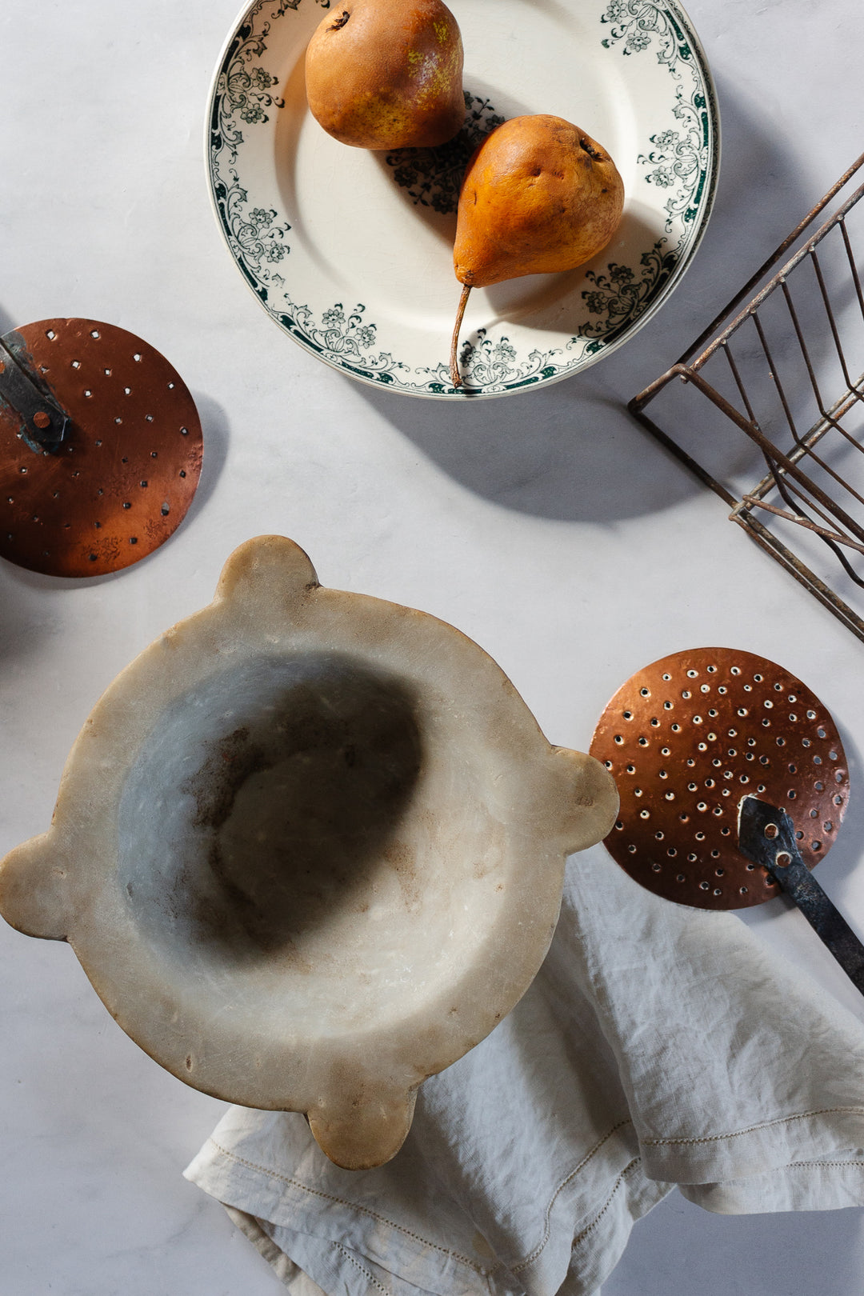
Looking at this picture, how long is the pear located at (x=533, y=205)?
around 4.7 inches

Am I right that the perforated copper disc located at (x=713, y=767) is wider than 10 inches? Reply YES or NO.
NO

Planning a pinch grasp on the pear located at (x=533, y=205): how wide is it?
Something like 2.6 inches.

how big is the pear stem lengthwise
around 1.9 inches

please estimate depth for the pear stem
Looks like 20.9 inches.

